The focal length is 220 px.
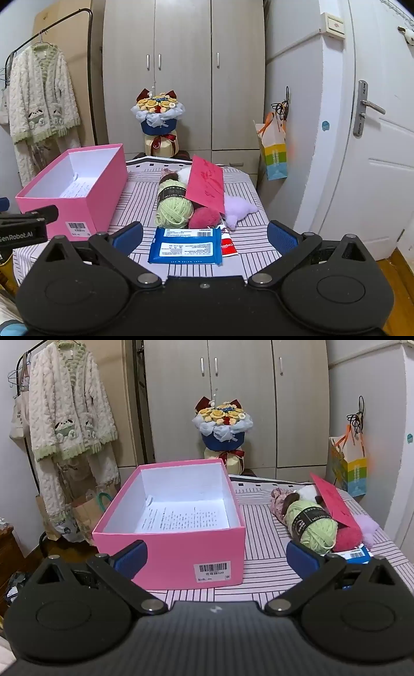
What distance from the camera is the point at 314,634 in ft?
0.150

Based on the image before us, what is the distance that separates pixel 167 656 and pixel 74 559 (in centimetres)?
163.8

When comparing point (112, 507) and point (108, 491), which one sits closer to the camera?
point (112, 507)

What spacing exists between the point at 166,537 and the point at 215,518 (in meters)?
0.225

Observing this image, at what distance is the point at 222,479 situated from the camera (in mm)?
510

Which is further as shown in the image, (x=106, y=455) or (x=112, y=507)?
(x=106, y=455)

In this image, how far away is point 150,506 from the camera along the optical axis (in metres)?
0.543

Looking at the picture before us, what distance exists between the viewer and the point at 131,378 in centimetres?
112.1

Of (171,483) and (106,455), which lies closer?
(171,483)

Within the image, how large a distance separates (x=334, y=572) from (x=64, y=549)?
1788 millimetres

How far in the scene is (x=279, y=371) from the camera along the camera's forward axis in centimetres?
95.3

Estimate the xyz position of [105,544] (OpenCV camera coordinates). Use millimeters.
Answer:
(-137, 51, 268)

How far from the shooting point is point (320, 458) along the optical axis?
1.182m

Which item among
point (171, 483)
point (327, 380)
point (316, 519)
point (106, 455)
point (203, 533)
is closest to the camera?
point (203, 533)

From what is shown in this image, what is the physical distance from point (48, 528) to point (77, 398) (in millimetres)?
945

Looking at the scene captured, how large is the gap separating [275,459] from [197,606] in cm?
124.4

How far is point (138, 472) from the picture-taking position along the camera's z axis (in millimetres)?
497

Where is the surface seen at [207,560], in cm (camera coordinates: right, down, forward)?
(0.0, 6.8, 28.1)

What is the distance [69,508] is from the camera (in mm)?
1148

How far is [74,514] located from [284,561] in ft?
3.926

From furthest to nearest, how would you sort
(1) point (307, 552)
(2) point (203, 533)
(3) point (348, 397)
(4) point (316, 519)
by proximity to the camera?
1. (3) point (348, 397)
2. (4) point (316, 519)
3. (2) point (203, 533)
4. (1) point (307, 552)

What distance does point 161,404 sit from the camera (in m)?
1.063

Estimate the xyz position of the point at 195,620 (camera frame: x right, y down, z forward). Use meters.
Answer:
(-0.003, 0.032, 0.055)
